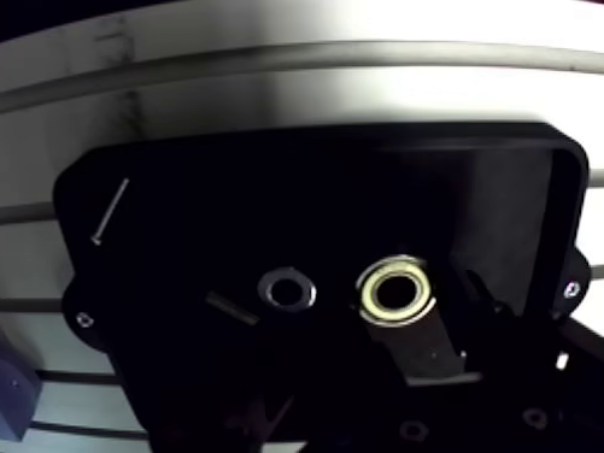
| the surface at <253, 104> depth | 0.157 metres |
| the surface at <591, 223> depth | 0.179 metres |
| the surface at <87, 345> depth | 0.198 metres |
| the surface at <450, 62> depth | 0.154 metres |
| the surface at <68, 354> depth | 0.216 metres |
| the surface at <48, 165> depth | 0.166 metres |
